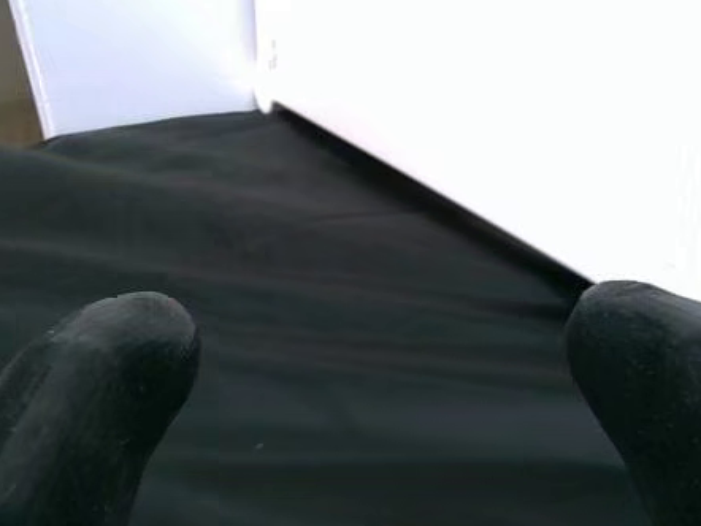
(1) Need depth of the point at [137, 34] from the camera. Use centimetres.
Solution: 58.4 centimetres.
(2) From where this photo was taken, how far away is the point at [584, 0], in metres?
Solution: 0.264 metres.
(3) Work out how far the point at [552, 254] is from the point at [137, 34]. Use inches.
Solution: 17.6 inches.
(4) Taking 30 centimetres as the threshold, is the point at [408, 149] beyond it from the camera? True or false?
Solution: True.
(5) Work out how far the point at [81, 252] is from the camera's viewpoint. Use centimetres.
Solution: 37.2 centimetres.
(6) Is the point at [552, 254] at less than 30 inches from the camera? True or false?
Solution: True.
